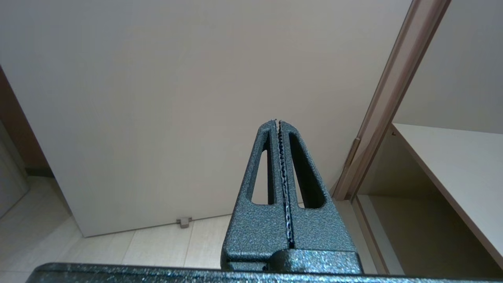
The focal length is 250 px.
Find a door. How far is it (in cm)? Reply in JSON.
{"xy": [176, 98], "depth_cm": 60.7}
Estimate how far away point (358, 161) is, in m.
0.879
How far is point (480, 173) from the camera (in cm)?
58.4
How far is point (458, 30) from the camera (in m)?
0.590
